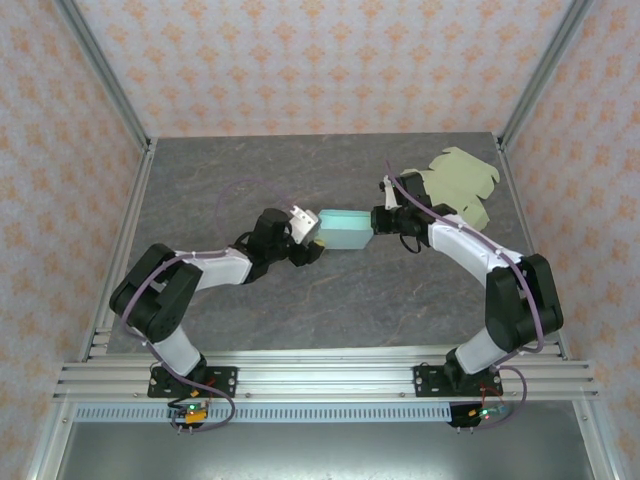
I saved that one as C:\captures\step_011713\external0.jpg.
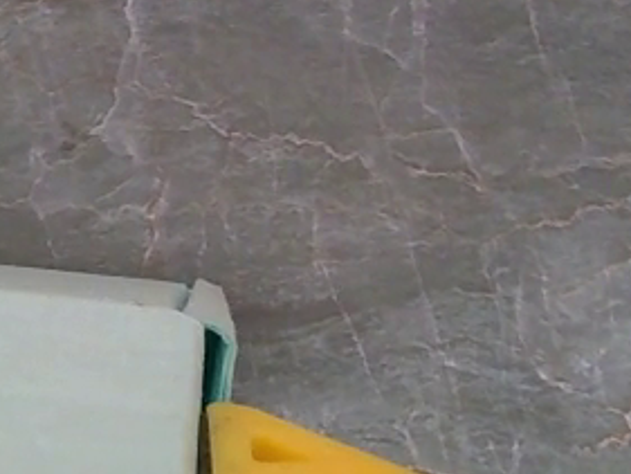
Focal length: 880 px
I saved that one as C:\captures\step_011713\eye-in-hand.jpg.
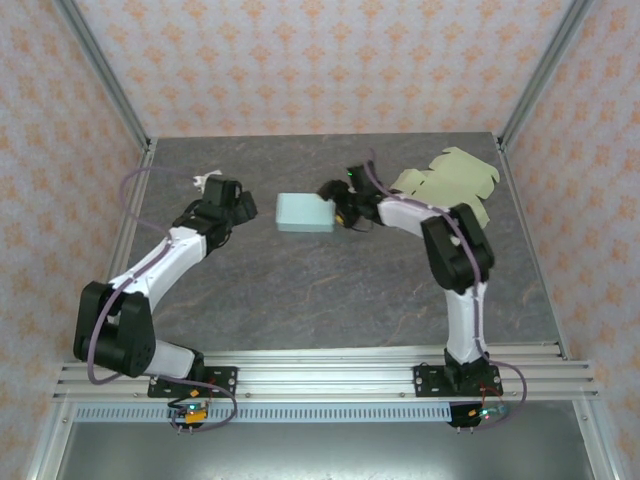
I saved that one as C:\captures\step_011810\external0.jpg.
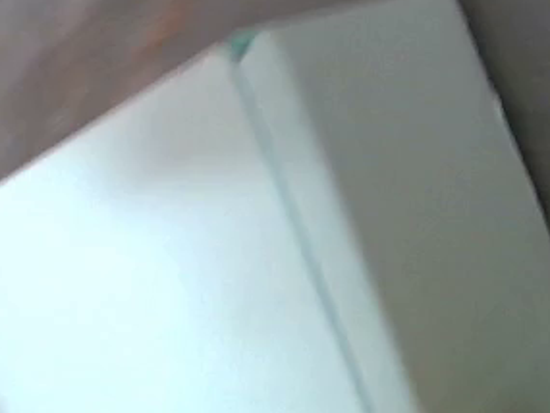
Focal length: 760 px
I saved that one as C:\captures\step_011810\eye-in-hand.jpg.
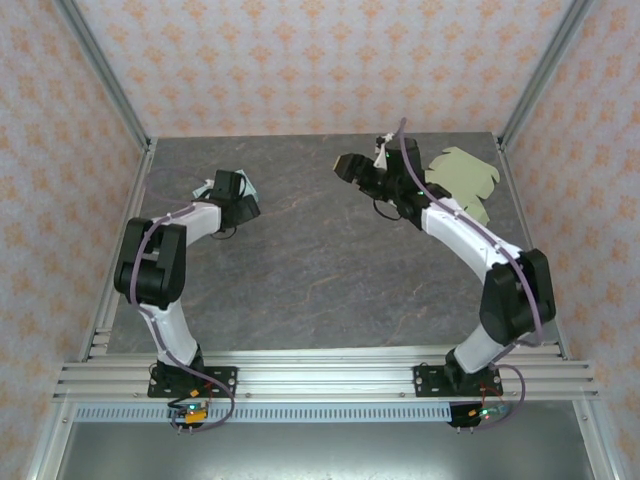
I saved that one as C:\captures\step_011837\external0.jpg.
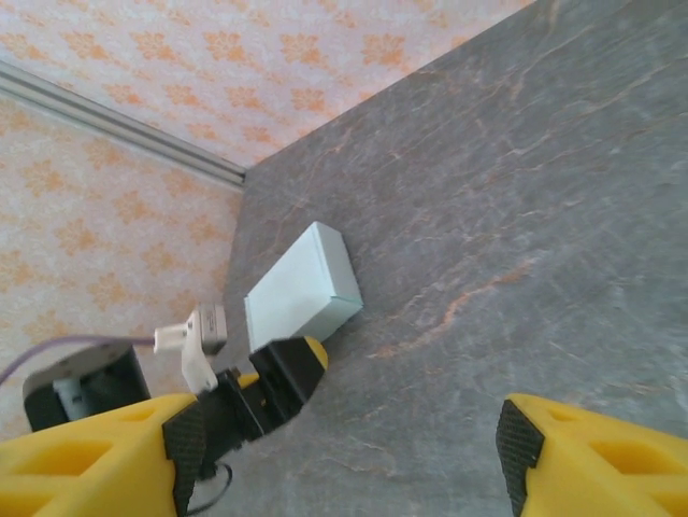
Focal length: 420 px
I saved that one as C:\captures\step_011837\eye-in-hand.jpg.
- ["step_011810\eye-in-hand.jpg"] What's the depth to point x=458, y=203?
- about 0.098 m
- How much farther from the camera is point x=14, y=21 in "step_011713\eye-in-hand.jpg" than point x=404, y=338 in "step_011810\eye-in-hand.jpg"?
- 0.128 m
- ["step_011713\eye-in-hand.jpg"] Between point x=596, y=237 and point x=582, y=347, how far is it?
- about 0.023 m
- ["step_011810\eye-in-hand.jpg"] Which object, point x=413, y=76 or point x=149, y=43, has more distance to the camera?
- point x=149, y=43
